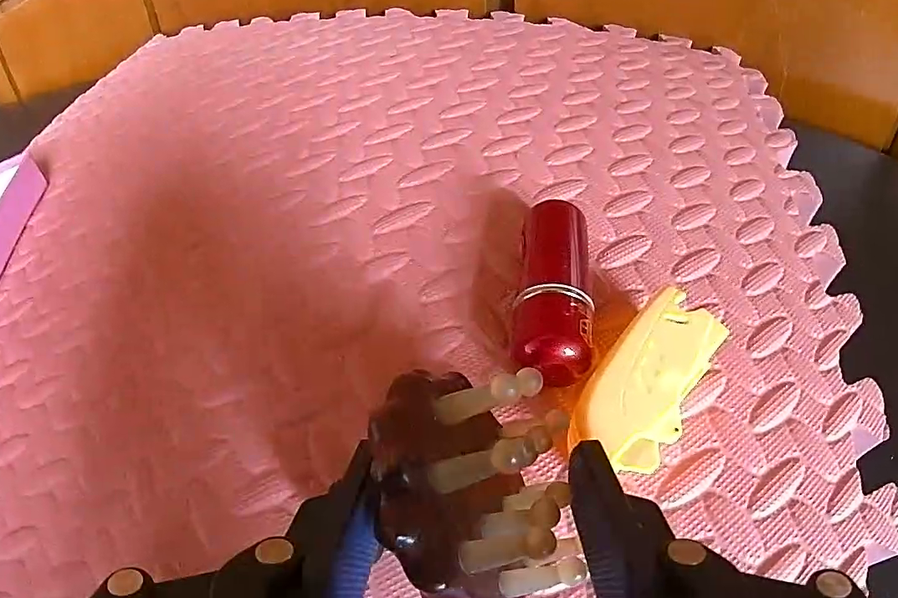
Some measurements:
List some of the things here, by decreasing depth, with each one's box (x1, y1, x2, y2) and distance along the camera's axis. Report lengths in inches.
red lipstick tube: [511, 200, 594, 386], 6.2 in
yellow plastic toy: [569, 287, 728, 473], 5.4 in

